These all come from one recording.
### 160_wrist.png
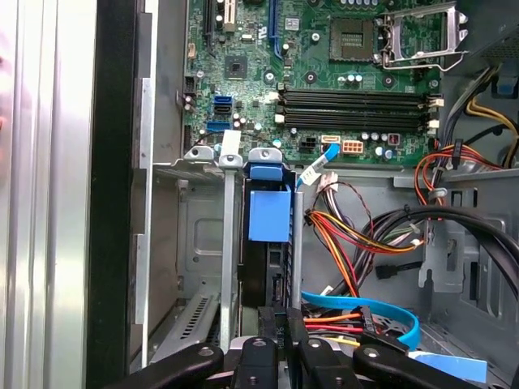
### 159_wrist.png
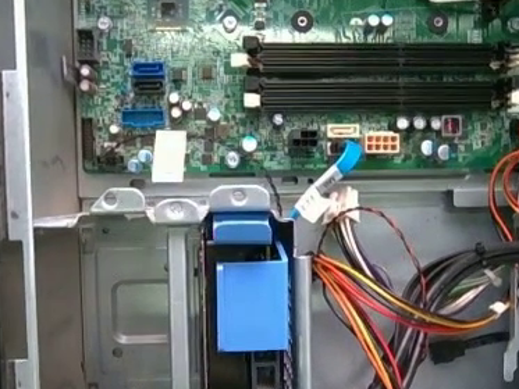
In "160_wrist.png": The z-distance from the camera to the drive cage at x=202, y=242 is 12.7 in.
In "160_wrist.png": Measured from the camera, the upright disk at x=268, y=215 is 6.6 in away.
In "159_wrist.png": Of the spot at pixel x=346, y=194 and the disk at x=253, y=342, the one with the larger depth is the spot at pixel x=346, y=194.
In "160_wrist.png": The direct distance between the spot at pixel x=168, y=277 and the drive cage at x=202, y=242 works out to 2.2 in.
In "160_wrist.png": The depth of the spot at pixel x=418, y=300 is 12.8 in.
